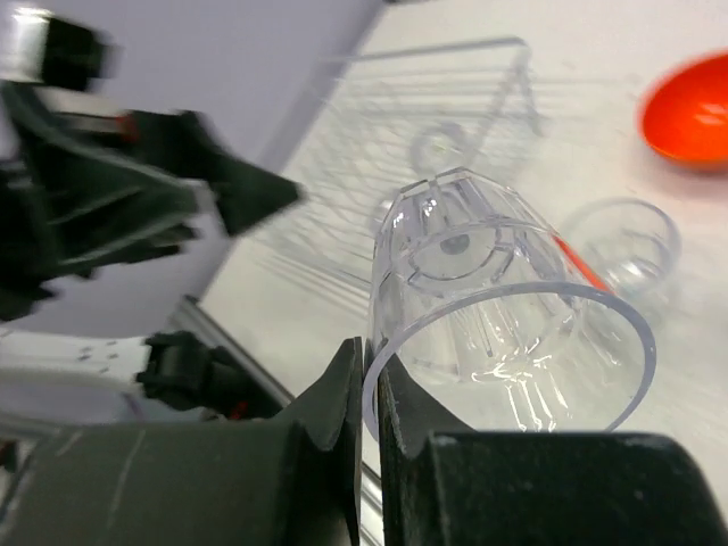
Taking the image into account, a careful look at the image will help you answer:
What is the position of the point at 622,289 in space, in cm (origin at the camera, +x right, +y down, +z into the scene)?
(22.7, 0.9, 40.3)

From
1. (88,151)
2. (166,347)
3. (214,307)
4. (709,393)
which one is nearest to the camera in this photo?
(88,151)

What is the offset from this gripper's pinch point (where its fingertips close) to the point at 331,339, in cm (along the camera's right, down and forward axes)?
(-5.3, 6.0, 44.2)

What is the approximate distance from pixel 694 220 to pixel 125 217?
44.3 cm

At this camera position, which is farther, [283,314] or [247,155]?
[247,155]

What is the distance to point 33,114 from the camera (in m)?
0.22

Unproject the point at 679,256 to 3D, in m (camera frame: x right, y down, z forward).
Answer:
(0.268, -0.021, 0.387)

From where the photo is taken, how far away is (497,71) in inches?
24.36

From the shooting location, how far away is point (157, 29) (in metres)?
0.69

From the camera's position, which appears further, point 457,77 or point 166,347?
point 457,77

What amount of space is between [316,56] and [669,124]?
0.68m

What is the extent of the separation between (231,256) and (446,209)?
71.7 cm

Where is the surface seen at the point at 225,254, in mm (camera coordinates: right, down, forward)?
(-292, -51, 887)

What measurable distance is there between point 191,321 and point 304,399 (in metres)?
0.78

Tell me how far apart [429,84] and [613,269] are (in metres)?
0.43

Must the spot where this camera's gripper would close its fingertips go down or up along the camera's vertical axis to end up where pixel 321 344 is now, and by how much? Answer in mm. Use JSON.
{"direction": "down", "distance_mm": 68}

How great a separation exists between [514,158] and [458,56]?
246 mm

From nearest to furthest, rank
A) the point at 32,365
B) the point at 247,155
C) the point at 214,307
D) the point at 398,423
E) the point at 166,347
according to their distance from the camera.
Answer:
the point at 398,423 → the point at 32,365 → the point at 166,347 → the point at 214,307 → the point at 247,155

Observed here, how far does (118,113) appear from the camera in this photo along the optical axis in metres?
0.28

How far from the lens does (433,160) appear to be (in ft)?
2.02

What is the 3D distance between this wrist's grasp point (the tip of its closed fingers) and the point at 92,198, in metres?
0.17

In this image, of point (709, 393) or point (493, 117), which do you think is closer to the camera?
point (709, 393)

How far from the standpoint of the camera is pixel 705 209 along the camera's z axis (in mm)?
390

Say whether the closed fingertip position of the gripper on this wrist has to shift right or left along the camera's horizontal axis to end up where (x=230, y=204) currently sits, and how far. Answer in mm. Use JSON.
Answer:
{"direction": "left", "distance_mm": 98}

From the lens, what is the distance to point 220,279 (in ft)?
2.69

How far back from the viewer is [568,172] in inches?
19.16

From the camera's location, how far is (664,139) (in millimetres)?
404
